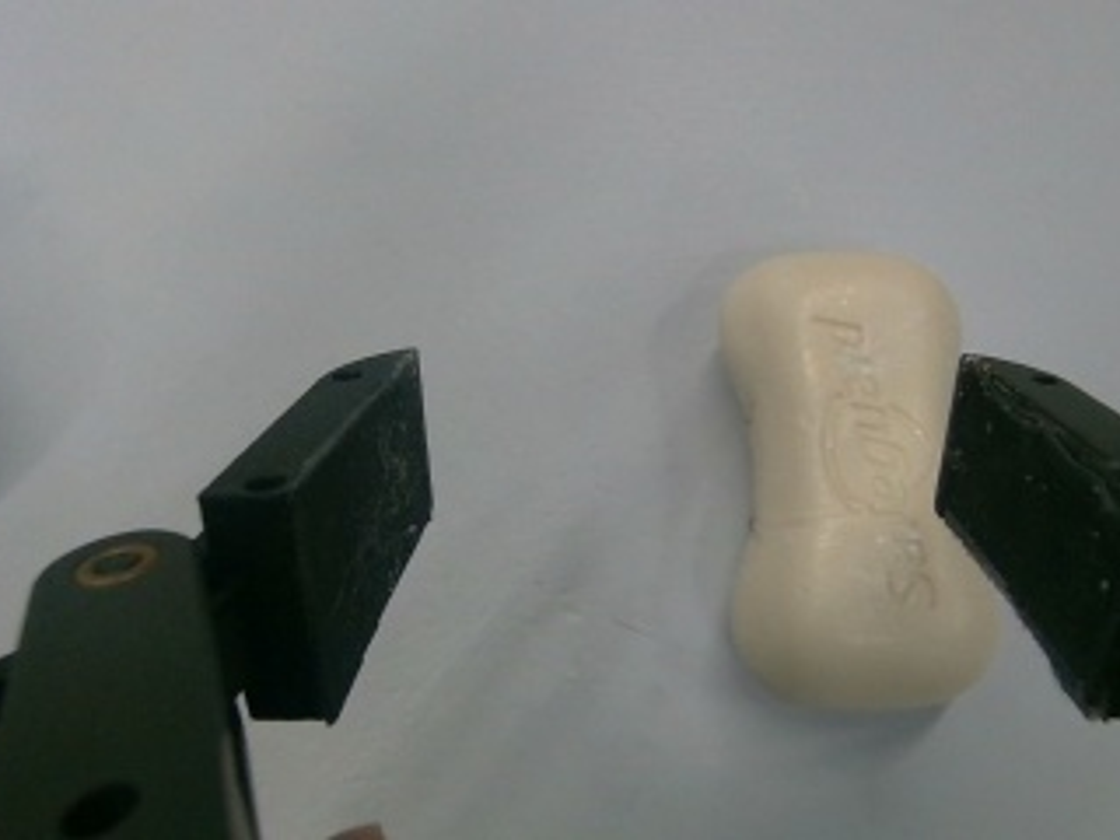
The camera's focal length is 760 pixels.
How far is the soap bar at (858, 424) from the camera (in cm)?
15.1
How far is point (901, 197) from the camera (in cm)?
19.4
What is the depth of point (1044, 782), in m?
0.160
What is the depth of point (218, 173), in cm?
19.1
